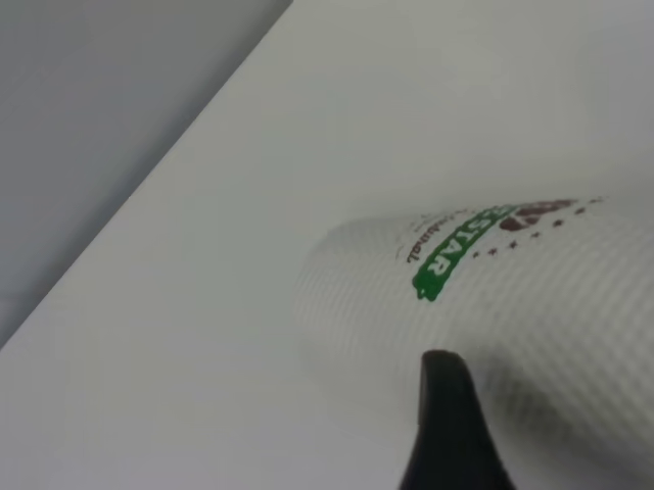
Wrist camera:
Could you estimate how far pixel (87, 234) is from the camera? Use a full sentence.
Pixel (87, 234) lies at roughly 0.43 m from the camera.
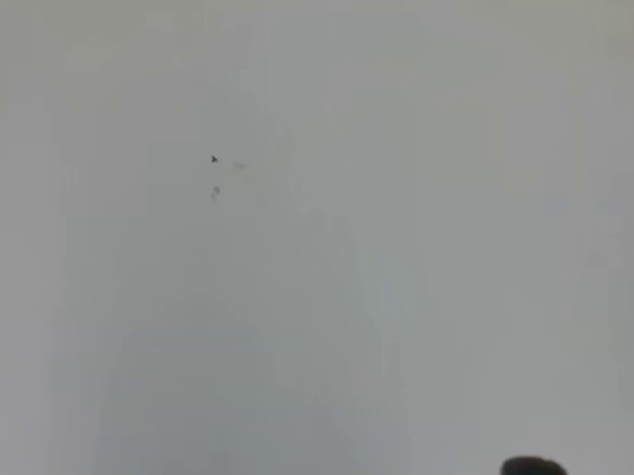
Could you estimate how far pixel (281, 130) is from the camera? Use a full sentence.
Pixel (281, 130) lies at roughly 0.59 m from the camera.
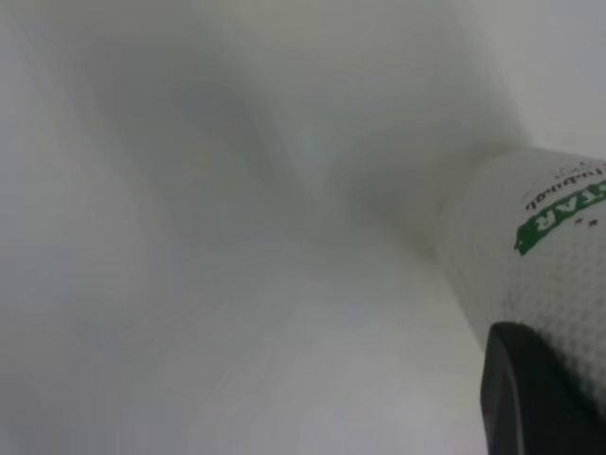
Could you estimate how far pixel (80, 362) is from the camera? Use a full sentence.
Pixel (80, 362) lies at roughly 0.22 m from the camera.
